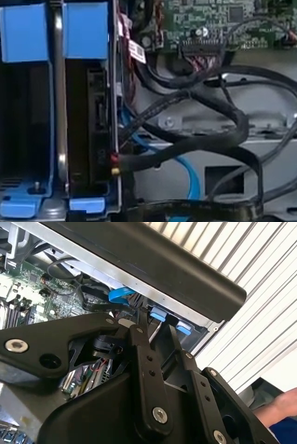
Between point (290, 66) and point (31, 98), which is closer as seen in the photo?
point (31, 98)

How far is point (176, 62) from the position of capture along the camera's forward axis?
346 mm

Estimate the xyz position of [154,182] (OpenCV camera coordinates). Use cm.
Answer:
(0.3, 4.3, 26.0)

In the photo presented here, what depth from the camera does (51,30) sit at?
0.201 m

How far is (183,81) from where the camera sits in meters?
0.331

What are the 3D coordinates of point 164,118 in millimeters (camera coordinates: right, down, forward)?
(12, 5, 349)

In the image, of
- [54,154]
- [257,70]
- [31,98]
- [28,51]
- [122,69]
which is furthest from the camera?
[257,70]

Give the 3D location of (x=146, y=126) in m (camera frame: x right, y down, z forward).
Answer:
(-0.002, 0.009, 0.239)

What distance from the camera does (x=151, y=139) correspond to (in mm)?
244

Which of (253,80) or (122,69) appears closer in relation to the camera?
(122,69)

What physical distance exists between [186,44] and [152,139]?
0.117 metres

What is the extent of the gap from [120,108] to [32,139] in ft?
0.357

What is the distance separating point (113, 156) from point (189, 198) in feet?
0.130

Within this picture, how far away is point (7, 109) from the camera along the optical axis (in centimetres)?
28.2

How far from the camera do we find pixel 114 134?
204 millimetres

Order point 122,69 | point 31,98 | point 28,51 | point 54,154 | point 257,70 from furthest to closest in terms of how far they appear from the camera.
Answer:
point 257,70 > point 31,98 > point 122,69 > point 54,154 > point 28,51

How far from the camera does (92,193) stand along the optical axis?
20.0 centimetres

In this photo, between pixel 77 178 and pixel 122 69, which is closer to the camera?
pixel 77 178

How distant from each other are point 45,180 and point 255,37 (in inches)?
7.99

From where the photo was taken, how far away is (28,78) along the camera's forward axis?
1.077 ft

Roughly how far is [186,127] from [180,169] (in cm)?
9.5

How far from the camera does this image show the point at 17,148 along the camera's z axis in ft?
1.030

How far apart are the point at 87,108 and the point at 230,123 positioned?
185 millimetres
